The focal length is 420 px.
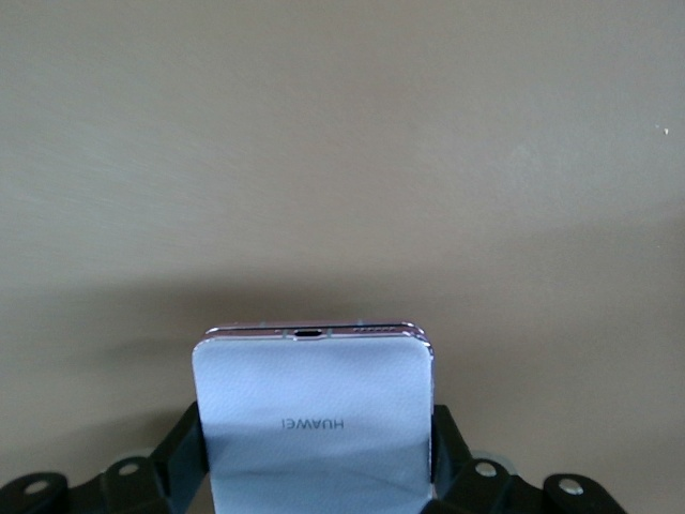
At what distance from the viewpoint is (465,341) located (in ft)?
0.69

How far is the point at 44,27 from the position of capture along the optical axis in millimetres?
147

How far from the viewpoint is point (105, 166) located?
155 mm

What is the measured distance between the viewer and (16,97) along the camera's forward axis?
0.476 ft

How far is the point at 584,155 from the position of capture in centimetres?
23.4

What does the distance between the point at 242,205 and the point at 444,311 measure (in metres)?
0.11

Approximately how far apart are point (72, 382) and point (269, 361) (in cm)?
8.7

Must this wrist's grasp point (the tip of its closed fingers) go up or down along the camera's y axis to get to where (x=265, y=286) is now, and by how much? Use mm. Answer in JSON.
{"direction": "up", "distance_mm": 52}

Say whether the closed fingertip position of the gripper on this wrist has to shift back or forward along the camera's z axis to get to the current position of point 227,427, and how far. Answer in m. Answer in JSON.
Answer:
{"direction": "back", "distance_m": 0.038}

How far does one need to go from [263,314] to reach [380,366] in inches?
2.81

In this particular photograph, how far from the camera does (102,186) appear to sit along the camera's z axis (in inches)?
6.09

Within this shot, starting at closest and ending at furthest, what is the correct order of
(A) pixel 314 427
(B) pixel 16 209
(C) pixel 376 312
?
(A) pixel 314 427 → (B) pixel 16 209 → (C) pixel 376 312

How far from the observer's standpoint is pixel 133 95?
0.514 feet

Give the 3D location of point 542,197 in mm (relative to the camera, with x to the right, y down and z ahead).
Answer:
(107, -35, 225)

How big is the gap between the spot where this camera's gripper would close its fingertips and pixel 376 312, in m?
0.05

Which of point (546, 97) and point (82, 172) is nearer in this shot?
point (82, 172)

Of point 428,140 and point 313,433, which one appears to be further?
point 428,140

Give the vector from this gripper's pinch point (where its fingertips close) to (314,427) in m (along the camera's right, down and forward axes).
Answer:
(0.001, -0.012, -0.039)

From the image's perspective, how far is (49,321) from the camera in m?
0.15

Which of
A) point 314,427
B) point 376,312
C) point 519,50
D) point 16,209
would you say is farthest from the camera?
point 519,50

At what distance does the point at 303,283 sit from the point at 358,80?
94 millimetres

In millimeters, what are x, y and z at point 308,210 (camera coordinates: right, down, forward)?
(-16, -22, 181)

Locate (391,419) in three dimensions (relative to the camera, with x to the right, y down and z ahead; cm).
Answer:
(1.4, 4.7, 12.4)

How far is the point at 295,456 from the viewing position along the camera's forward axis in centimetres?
12.8

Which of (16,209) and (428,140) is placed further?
(428,140)

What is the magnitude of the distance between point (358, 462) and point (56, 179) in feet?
0.47

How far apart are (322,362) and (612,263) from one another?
21.0 centimetres
